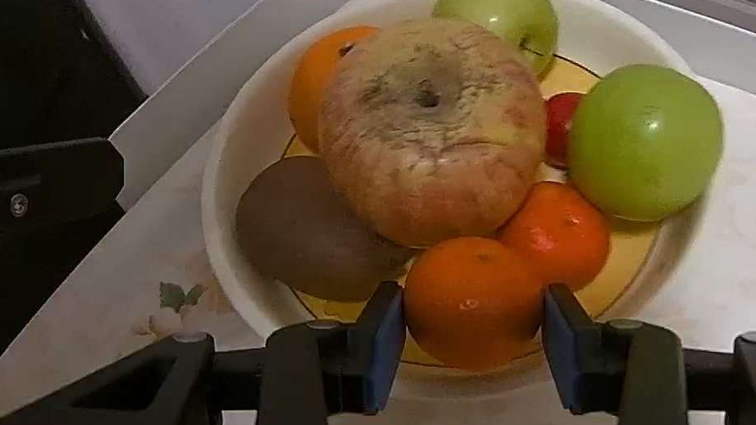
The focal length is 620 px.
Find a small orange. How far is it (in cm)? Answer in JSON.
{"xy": [471, 294], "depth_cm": 13.4}
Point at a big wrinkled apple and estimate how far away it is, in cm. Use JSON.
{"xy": [430, 112], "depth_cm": 17.2}
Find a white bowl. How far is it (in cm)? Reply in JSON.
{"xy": [599, 34], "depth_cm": 27.5}
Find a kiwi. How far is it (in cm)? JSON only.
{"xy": [298, 230], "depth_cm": 20.6}
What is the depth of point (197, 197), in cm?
26.2
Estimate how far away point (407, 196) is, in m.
0.168
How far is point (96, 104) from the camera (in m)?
0.574
